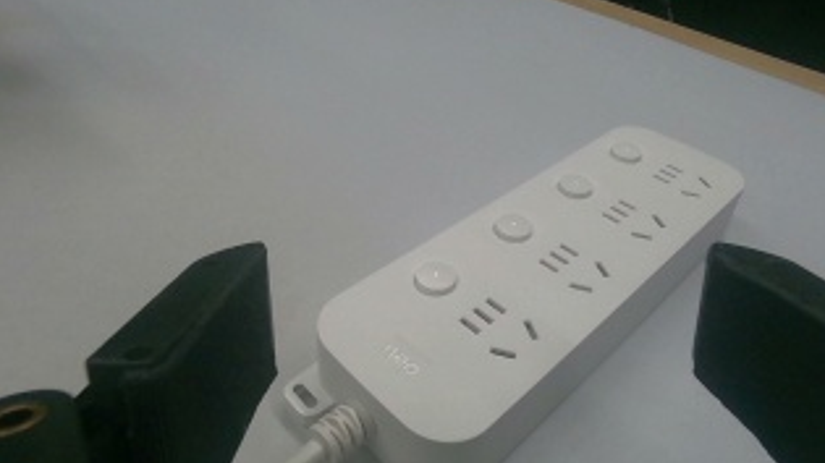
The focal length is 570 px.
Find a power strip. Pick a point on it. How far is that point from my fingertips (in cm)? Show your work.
Where the fingertips would meet: pixel (465, 270), depth ≈ 11.2 cm
Power strip: pixel (464, 336), depth ≈ 17.9 cm
Ahead = object depth − fingertip depth = 17.9 − 11.2 = 6.7 cm
Right of the fingertips ≈ 0.5 cm
Down from the fingertips ≈ 2.4 cm
Distance = √(ahead² + right² + down²) = √(6.7² + 0.5² + 2.4²) = 7.1 cm
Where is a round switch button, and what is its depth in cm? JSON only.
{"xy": [436, 275], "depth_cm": 19.6}
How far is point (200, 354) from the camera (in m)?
0.072
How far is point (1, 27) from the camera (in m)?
0.418
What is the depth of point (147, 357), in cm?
6.6
